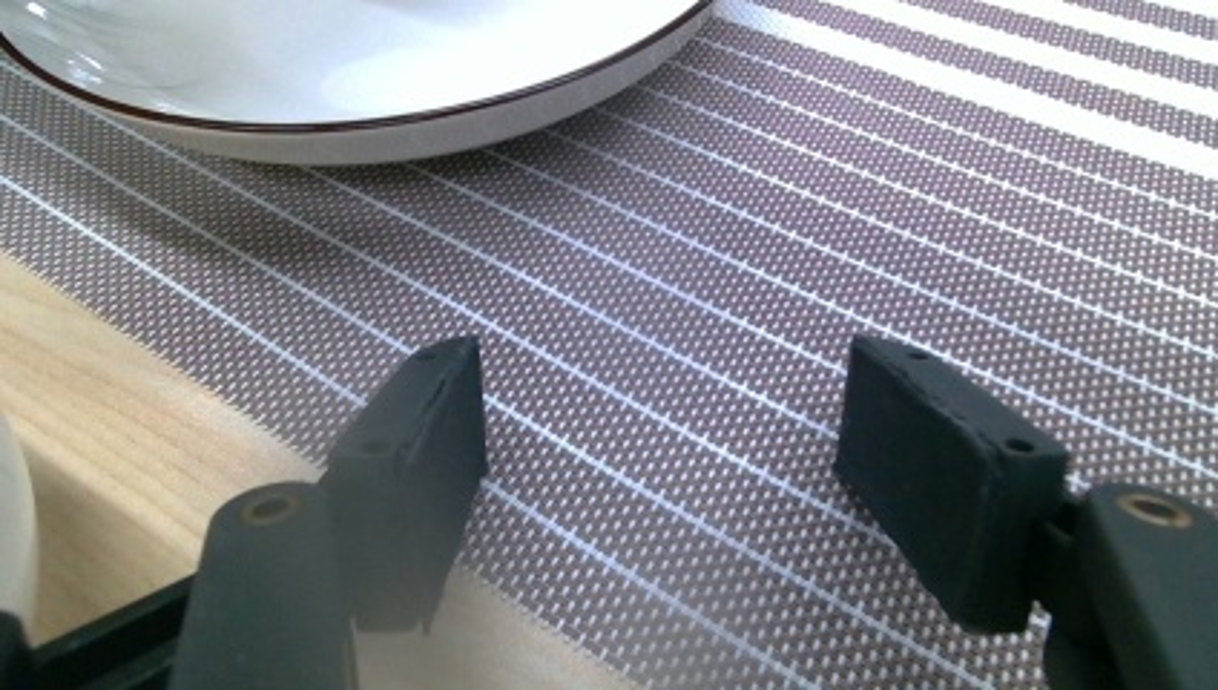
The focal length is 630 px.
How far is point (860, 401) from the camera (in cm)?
8.6
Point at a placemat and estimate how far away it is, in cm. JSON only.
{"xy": [914, 171], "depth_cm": 14.2}
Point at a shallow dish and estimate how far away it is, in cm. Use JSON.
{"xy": [305, 81], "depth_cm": 15.0}
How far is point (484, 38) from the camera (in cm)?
15.9
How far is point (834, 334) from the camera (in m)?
0.120
